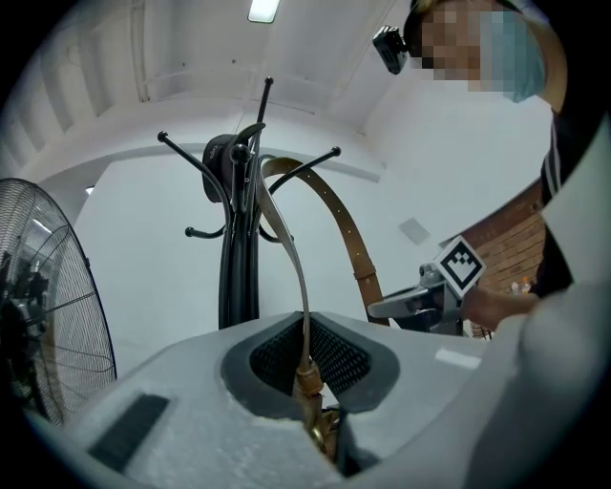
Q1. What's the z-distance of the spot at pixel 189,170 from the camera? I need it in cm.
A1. 67.2

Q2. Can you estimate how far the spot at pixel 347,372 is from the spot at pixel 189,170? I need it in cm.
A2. 107.3

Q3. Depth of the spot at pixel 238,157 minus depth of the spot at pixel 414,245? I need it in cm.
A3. -87.4

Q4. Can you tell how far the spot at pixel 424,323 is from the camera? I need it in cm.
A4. 16.2

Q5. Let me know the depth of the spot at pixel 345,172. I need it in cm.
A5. 111.2

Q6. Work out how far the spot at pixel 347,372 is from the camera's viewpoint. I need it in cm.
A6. 6.3

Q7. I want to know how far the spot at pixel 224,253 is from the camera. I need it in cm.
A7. 19.8

